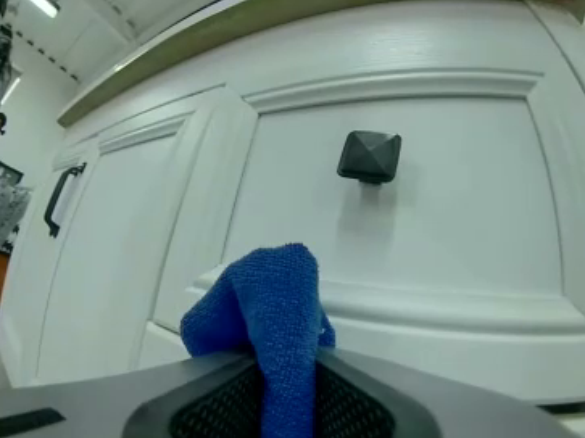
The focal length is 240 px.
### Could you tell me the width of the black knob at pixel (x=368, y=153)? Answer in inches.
1.1 inches.

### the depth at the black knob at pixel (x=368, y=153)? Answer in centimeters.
11.9 centimeters.

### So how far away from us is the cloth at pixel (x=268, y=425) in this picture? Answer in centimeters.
7.7 centimeters.

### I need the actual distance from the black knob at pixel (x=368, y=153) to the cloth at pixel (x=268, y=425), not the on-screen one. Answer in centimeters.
13.0 centimeters.

